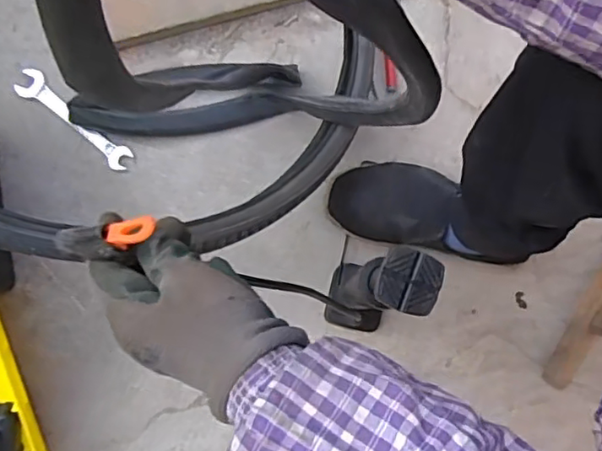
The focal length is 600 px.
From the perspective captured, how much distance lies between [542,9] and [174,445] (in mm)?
617

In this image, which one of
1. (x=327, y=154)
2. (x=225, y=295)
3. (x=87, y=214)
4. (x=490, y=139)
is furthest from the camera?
(x=87, y=214)

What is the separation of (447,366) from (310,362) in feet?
1.54

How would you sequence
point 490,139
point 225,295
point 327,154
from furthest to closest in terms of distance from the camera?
1. point 327,154
2. point 490,139
3. point 225,295

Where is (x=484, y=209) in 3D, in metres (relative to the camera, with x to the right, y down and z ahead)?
(0.168, -0.015, 0.543)

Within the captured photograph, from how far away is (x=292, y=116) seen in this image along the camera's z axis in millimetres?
759

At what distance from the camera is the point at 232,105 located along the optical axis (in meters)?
0.72

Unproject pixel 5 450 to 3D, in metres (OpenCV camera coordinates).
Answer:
(-0.285, 0.218, 0.609)

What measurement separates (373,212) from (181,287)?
390 mm

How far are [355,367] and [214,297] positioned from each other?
3.32 inches

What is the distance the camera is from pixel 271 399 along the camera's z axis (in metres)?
0.29

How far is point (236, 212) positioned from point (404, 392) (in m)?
0.34

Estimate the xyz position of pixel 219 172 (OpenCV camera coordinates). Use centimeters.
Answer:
(-9.6, -6.4, 72.9)

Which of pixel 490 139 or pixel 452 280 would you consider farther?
pixel 452 280

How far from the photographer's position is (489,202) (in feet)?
1.73

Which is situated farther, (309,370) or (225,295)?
(225,295)

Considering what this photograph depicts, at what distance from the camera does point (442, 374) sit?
72.4 cm

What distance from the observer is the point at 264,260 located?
73.0 centimetres

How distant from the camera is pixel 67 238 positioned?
35.8 centimetres

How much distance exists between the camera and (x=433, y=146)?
2.493 ft

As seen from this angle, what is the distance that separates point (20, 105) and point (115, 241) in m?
0.46

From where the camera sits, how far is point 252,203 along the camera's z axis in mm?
607

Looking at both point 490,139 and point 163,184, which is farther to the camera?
point 163,184
